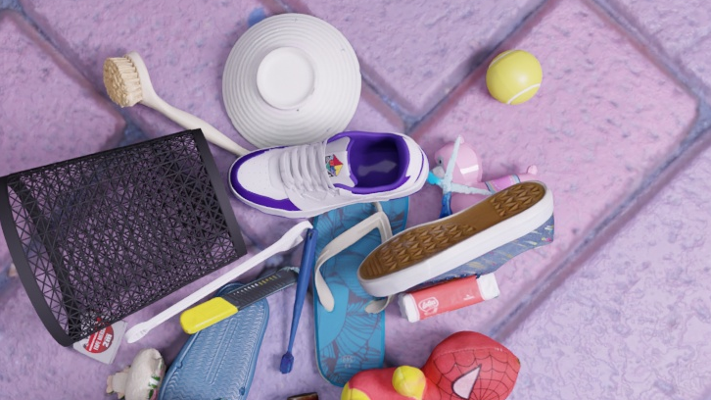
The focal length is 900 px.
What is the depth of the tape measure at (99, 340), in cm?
117.2
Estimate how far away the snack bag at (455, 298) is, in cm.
109.3
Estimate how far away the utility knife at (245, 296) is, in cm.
112.0
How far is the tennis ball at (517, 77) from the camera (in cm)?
108.9
